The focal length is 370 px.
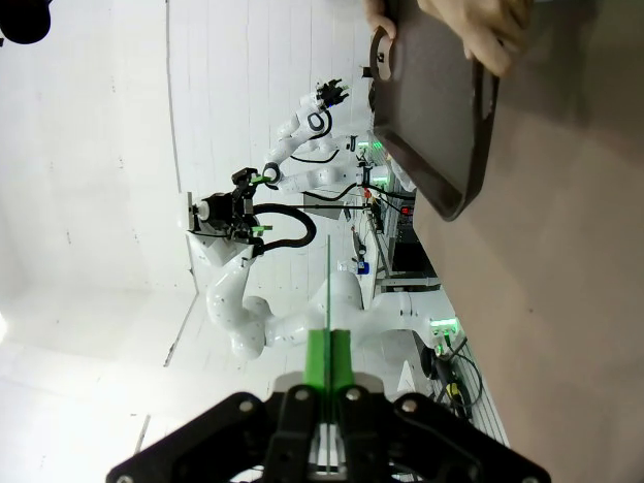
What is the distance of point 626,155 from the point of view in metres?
0.27

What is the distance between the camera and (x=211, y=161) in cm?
318.5

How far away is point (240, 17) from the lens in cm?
259.3

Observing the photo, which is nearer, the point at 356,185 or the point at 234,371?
the point at 356,185

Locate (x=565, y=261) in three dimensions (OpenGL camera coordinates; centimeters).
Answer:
(29.3, -2.2, -37.8)

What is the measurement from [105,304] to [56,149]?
178.4 cm

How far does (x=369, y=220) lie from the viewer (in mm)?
2352

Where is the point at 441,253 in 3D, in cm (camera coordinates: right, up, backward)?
(27.7, -2.7, -82.9)

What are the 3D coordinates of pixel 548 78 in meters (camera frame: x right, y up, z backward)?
(0.295, 0.214, -0.386)

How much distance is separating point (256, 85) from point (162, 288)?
2.43 m

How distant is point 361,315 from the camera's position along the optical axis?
1001 millimetres

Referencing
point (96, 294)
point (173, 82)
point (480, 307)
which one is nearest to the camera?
point (480, 307)

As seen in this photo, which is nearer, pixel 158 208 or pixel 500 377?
pixel 500 377

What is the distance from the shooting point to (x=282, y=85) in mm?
2906

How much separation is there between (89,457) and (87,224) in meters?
2.39

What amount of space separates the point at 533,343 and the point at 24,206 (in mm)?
4665

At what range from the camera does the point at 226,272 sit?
1016 mm

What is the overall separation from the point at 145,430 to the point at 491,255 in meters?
2.88

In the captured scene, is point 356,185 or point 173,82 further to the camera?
point 173,82

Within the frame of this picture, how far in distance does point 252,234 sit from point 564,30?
66.8 cm

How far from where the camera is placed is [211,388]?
287.1 centimetres

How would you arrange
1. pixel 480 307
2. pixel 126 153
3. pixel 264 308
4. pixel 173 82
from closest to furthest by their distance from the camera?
pixel 480 307, pixel 264 308, pixel 173 82, pixel 126 153

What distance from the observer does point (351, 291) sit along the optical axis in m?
1.05
